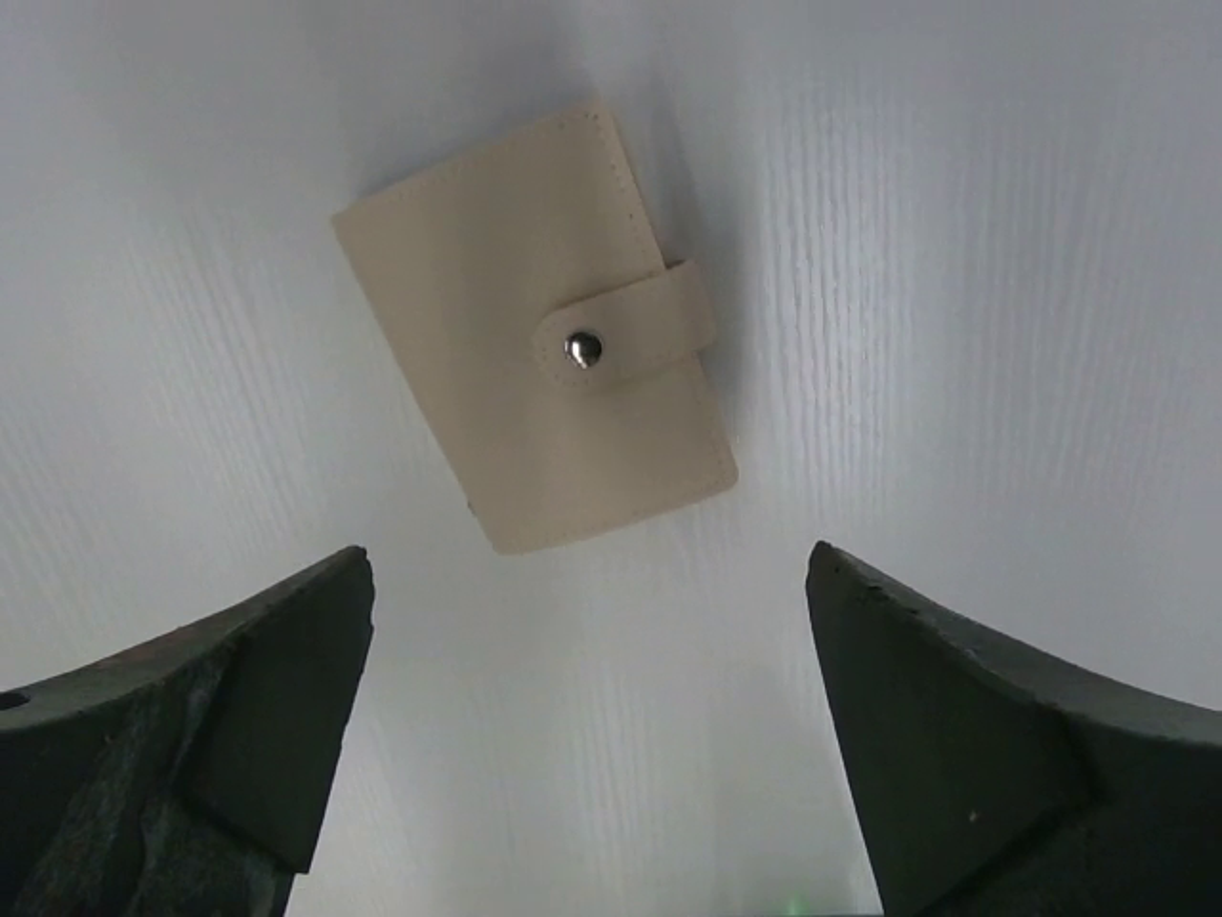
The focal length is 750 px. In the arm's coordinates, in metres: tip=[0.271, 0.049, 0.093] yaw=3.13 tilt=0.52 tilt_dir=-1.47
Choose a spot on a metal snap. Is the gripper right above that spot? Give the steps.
Metal snap: at (583, 344)
Spot straight below the gripper: (608, 462)
Gap right in the picture ≈ -0.006 m
Gap up in the picture ≈ 0.033 m
Picture right, in the arm's axes = (cos(yaw), sin(yaw)) = (cos(3.13), sin(3.13)) = (-1.000, 0.012)
Picture up, in the arm's axes = (-sin(yaw), cos(yaw)) = (-0.012, -1.000)
Move = gap right × picture right + gap up × picture up = -0.006 × (-1.000, 0.012) + 0.033 × (-0.012, -1.000) = (0.006, -0.033) m
Goal = tip + move = (0.271, 0.049) + (0.006, -0.033) = (0.277, 0.016) m
Distance to move = √(0.006² + (-0.033)²) = 0.034 m
Lined up (within 0.02 m)? 0.034 ≥ 0.02, so no
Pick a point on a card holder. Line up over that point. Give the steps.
Card holder: at (545, 335)
Spot straight below the gripper: (608, 462)
Gap right in the picture ≈ -0.016 m
Gap up in the picture ≈ 0.036 m
Picture right, in the arm's axes = (cos(yaw), sin(yaw)) = (cos(3.13), sin(3.13)) = (-1.000, 0.012)
Picture up, in the arm's axes = (-sin(yaw), cos(yaw)) = (-0.012, -1.000)
Move = gap right × picture right + gap up × picture up = -0.016 × (-1.000, 0.012) + 0.036 × (-0.012, -1.000) = (0.016, -0.036) m
Goal = tip + move = (0.271, 0.049) + (0.016, -0.036) = (0.287, 0.013) m
Distance to move = √(0.016² + (-0.036)²) = 0.039 m
Lined up to begin with (within 0.02 m)? 0.039 ≥ 0.02, so no
